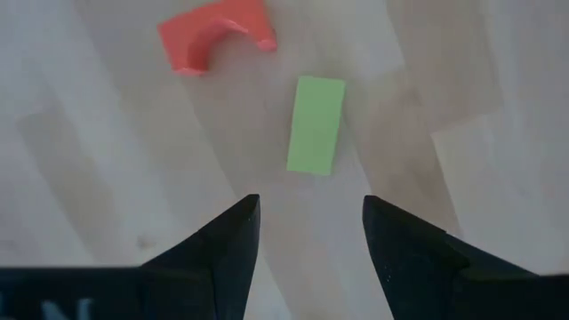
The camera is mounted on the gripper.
(1) Seen from the reverse side of a transparent slide of this photo, which side of the green block located at (316, 115) is the red arch block located at (192, 31) on: left or right?
Solution: right
(2) Going from the top of the image toward the bottom, which do you get to later: the green block located at (316, 115) or the red arch block located at (192, 31)?
Solution: the green block
(3) Of the left or right border of the picture, which does the red arch block located at (192, 31) sit away from?
Solution: right
